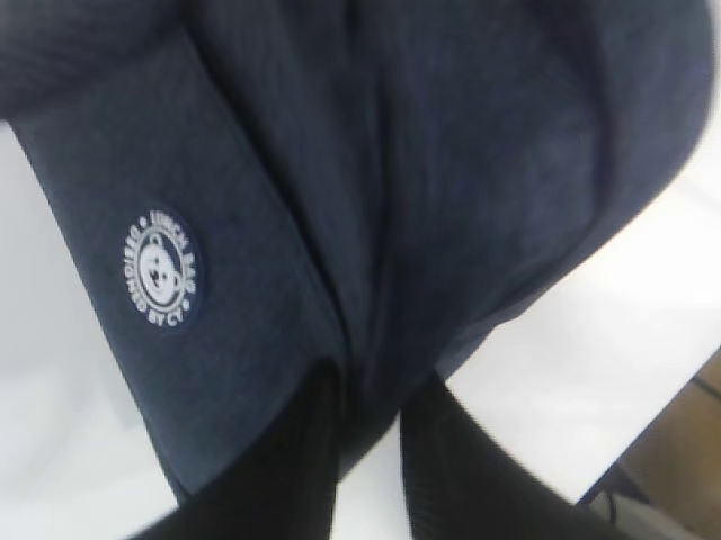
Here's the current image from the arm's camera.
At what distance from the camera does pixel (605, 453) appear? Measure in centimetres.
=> Depth: 27.2 cm.
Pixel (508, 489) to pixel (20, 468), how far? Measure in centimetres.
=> Straight line: 23.8 cm.
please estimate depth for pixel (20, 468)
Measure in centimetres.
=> That's 23.5 cm.
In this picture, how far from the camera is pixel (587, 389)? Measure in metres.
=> Roughly 0.279 m.
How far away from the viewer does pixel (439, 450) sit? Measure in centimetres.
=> 8.2 cm or so.
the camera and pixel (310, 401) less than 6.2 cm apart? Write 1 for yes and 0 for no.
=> 0
